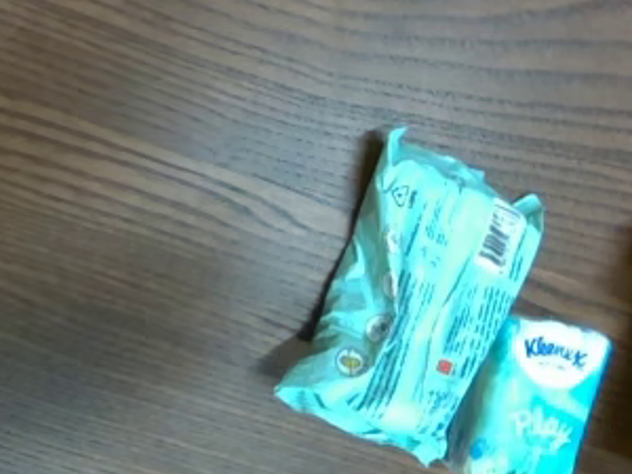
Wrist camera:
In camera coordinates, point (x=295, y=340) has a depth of 30 cm.
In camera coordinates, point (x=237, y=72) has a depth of 29 cm.
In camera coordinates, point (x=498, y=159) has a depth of 32 cm.
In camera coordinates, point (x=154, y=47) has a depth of 28 cm.
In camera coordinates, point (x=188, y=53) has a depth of 28 cm.
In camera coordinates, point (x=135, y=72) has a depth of 28 cm.
